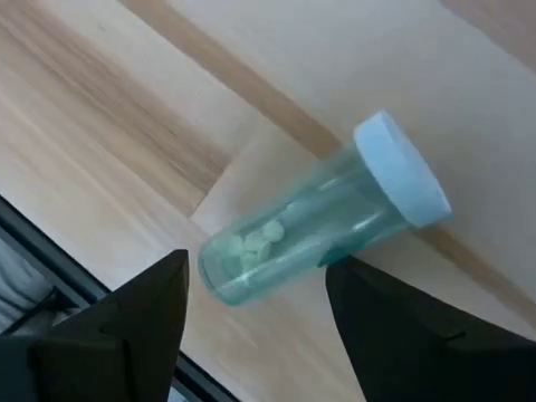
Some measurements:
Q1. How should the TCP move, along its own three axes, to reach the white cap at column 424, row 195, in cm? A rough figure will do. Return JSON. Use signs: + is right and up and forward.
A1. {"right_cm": 3, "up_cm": 3, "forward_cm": -3}

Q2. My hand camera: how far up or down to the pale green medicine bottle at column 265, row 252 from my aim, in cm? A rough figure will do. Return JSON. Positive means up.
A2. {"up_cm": 1}

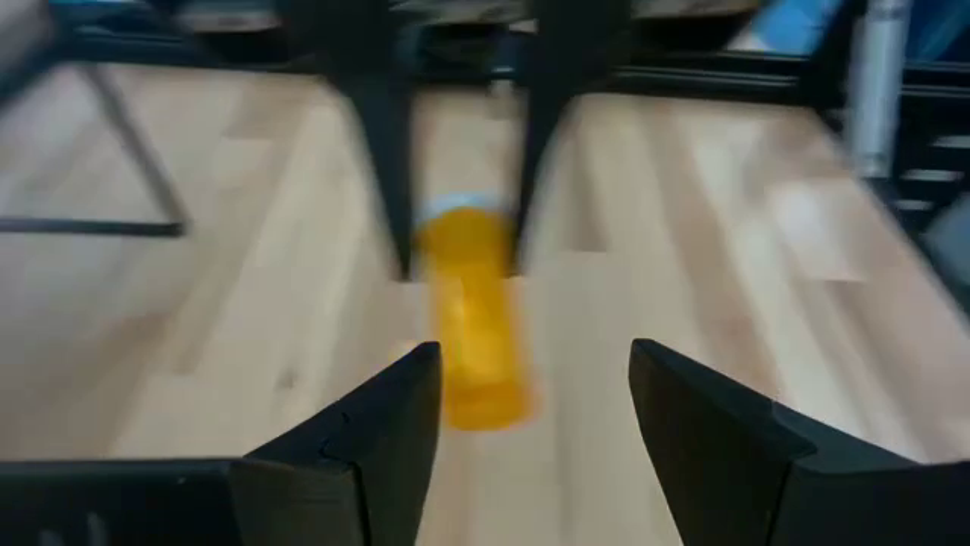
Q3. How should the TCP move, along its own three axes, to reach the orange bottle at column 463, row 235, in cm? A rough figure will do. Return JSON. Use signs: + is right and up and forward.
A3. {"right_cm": -2, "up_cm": 2, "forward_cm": 3}

